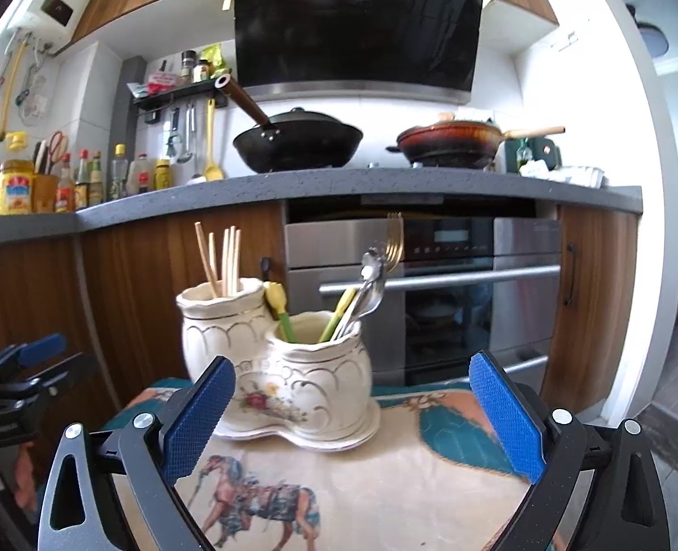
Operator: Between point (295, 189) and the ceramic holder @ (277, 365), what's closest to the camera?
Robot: the ceramic holder @ (277, 365)
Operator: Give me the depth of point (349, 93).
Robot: about 0.950 m
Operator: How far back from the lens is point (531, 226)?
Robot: about 0.516 m
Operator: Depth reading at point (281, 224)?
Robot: about 0.483 m
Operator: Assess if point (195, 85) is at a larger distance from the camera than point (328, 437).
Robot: yes
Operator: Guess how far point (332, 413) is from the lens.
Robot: about 0.215 m
